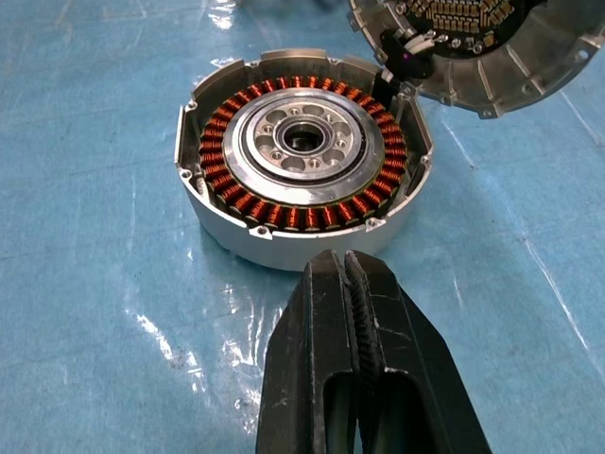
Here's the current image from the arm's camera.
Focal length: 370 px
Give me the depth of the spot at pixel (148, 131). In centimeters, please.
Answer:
17.3
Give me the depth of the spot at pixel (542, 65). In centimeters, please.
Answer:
10.5
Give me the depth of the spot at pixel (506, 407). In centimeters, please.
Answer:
11.7
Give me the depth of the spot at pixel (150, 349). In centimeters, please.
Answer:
12.3
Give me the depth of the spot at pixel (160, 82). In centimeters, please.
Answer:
19.0
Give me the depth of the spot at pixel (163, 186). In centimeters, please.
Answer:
15.7
